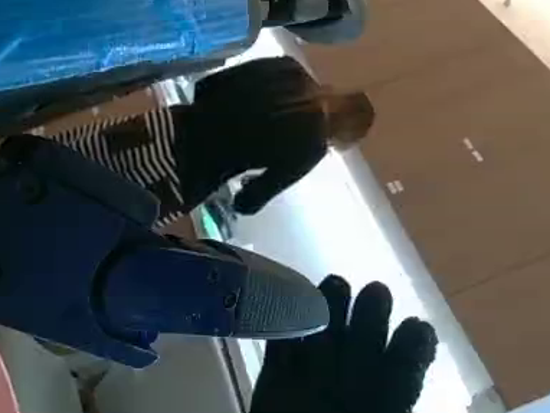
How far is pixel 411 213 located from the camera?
2.153 meters

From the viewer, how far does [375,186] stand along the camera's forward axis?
2.250 metres

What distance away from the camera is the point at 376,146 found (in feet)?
7.702

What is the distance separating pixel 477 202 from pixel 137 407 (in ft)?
4.542

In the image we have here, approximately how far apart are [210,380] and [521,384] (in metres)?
0.951

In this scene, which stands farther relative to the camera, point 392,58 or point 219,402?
point 392,58

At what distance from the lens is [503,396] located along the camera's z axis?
5.785 feet

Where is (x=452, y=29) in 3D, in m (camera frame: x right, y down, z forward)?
(0.848, -0.846, 2.650)

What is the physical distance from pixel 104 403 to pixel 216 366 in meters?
0.319

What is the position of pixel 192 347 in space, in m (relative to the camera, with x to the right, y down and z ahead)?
(-0.236, 0.399, 1.636)

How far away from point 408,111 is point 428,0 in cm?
75.8

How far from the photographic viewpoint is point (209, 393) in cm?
156.0

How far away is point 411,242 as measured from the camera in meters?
2.091

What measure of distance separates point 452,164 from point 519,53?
0.710 m

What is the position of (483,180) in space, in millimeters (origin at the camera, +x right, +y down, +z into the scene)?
(796, -102, 2177)

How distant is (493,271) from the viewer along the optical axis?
6.501 ft

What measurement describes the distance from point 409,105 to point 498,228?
670 millimetres

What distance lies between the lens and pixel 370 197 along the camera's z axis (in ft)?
7.415

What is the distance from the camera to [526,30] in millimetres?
2913

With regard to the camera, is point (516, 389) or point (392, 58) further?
point (392, 58)
